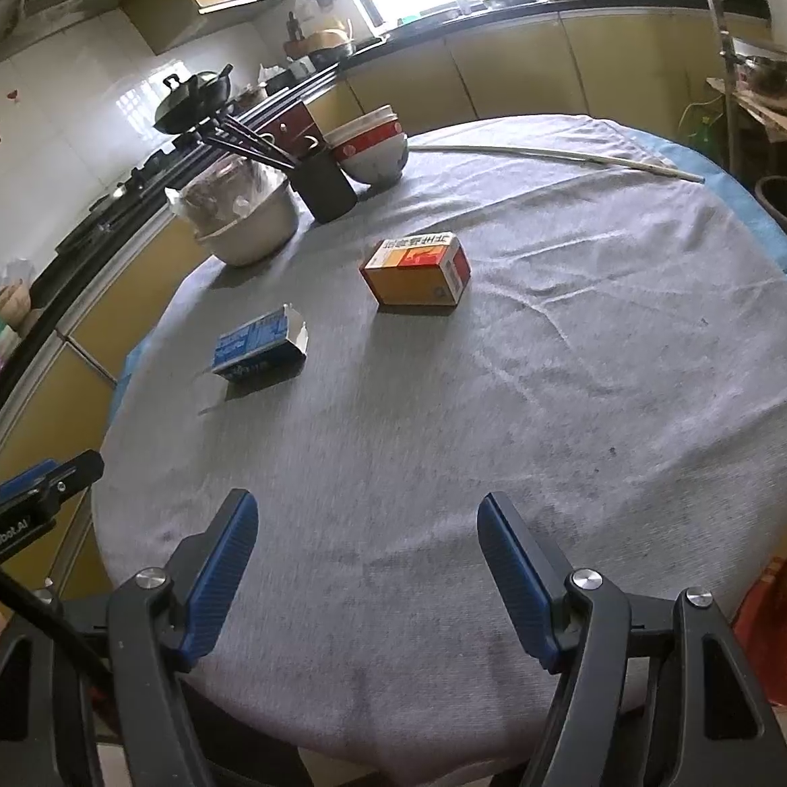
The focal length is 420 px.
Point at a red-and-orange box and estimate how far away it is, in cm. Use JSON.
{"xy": [410, 271], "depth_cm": 33.9}
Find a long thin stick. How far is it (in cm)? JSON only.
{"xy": [604, 158], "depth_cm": 38.6}
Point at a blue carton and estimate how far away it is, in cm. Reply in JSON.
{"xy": [271, 341], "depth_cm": 37.3}
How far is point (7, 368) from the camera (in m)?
0.494
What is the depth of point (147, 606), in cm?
6.9
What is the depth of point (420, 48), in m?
1.119
